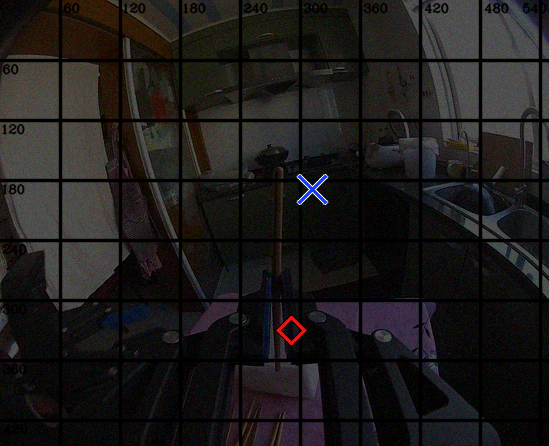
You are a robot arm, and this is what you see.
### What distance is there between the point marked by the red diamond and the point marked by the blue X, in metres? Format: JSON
{"answer_m": 1.686}

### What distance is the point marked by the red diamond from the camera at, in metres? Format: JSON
{"answer_m": 0.073}

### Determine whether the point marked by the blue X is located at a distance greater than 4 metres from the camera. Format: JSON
{"answer": false}

